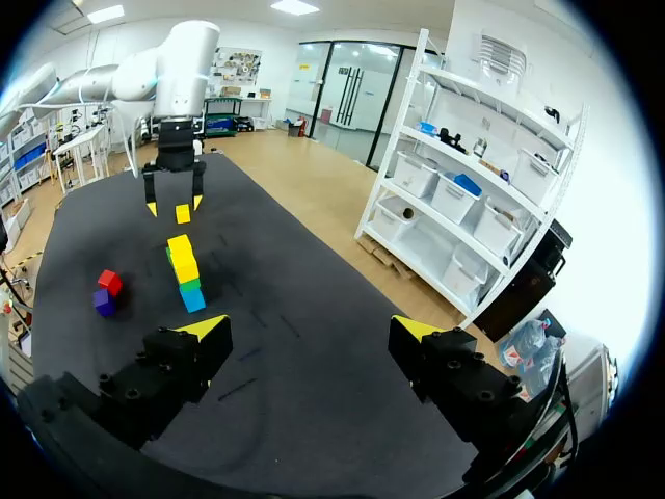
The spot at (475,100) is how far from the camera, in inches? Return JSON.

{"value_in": 41.2}

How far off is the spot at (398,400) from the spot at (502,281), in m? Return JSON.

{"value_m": 1.270}

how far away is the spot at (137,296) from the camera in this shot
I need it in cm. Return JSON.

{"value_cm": 26.0}

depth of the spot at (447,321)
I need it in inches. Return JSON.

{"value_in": 50.7}

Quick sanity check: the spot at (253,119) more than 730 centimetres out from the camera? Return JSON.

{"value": false}

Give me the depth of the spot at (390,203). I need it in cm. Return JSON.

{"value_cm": 159.2}

